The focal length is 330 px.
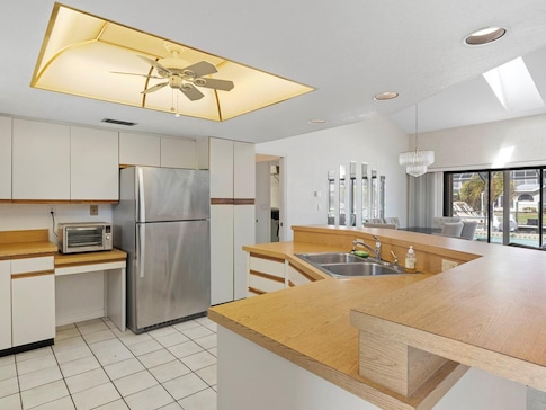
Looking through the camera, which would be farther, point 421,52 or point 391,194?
point 391,194

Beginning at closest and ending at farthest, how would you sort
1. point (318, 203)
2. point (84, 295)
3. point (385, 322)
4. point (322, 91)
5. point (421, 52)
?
1. point (385, 322)
2. point (421, 52)
3. point (322, 91)
4. point (84, 295)
5. point (318, 203)

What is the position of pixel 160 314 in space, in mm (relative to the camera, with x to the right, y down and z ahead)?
(-1212, 1177, 3530)

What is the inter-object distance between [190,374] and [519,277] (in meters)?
2.36

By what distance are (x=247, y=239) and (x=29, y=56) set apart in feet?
10.3

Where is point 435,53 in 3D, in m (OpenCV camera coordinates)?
(0.87, -0.82, 1.82)

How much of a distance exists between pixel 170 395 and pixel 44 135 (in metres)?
2.69

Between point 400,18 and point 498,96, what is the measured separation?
5986 mm

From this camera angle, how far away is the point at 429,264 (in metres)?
2.17

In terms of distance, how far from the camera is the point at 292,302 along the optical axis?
1.51 m

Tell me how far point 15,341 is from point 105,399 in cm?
123

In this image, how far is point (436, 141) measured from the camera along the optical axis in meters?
8.04

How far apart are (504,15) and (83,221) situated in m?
3.97

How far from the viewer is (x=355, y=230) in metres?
3.03

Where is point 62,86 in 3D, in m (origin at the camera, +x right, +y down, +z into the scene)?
(-1.58, -0.89, 2.44)

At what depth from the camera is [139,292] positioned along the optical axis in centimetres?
338

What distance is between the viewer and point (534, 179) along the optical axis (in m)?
6.73

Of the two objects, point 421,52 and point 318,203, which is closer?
point 421,52

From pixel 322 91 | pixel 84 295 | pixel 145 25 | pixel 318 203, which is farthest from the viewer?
pixel 318 203

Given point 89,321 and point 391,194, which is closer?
point 89,321

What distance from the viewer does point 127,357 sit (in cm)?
289

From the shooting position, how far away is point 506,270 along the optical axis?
132 cm

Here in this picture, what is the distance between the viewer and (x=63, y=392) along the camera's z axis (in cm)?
235
